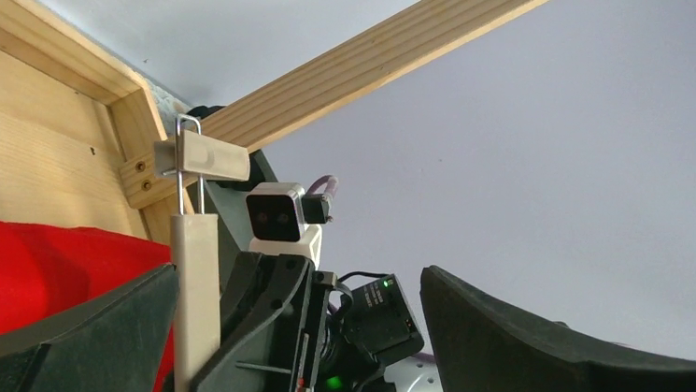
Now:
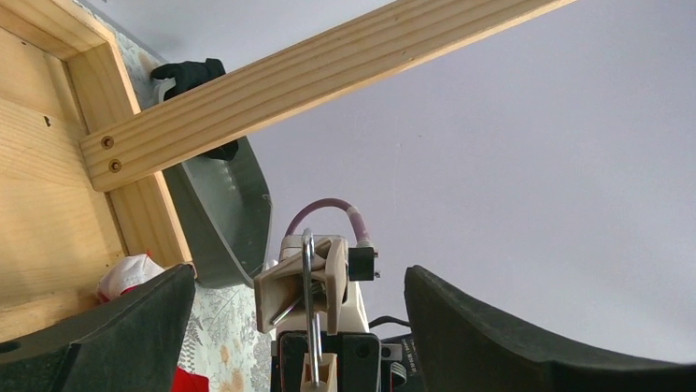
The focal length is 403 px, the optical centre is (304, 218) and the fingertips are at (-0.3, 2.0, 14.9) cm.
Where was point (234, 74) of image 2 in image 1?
[242, 100]
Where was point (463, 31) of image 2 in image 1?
[432, 44]
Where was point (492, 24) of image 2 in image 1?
[457, 36]
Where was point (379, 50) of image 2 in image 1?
[361, 68]
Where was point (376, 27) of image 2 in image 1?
[357, 50]
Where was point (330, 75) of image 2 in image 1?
[320, 93]
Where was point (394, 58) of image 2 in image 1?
[374, 73]
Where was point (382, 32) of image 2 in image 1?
[362, 53]
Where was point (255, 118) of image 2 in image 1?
[260, 134]
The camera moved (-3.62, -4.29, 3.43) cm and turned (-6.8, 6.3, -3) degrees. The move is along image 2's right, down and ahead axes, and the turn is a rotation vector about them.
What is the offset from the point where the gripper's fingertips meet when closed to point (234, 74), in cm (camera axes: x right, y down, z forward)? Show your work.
Match in image 1: (242, 100)
Lens distortion: small
Corrected for the turn = (242, 100) rotated by (6.8, -6.3, 3) degrees = (200, 38)
Shift in y = 38 - 74 = -36 px
Pixels from centre = 38 - 218 = -180 px
Depth = (focal length × move down - pixels from centre × move ahead) / shift = (403 × (-4.29) - (-180) × 3.43) / (-36) = (-1728.87 - (-617.4)) / (-36) = -1111.47 / (-36) = 30.9 cm
Right of the camera = (x - centre x) × depth / focal length = (234 - 304) × 30.9 / 403 = -5.4 cm
Down from the camera = (y - centre y) × depth / focal length = (74 - 218) × 30.9 / 403 = -11.0 cm
Offset = (right, down, depth) - fingertips = (-5.4, -11.0, 30.9) - (-0.3, 2.0, 14.9) = (-5.1, -13.0, 16.0) cm
Between the fingers? no
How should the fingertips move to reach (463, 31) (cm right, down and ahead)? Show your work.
Match in image 1: (432, 44)
Lens distortion: small
Corrected for the turn = (432, 44) rotated by (6.8, -6.3, 3) degrees = (401, -3)
Shift in x = 401 - 463 = -62 px
Pixels from centre = 401 - 304 = 97 px
Depth = (focal length × move right - pixels from centre × move ahead) / shift = (403 × (-3.62) - 97 × 3.43) / (-62) = (-1458.86 - 332.71) / (-62) = -1791.57 / (-62) = 28.9 cm
Right of the camera ≈ 11.5 cm
Down from the camera ≈ -13.6 cm
Offset = (right, down, depth) - fingertips = (11.5, -13.6, 28.9) - (-0.3, 2.0, 14.9) = (11.8, -15.6, 14.0) cm
Between the fingers? no
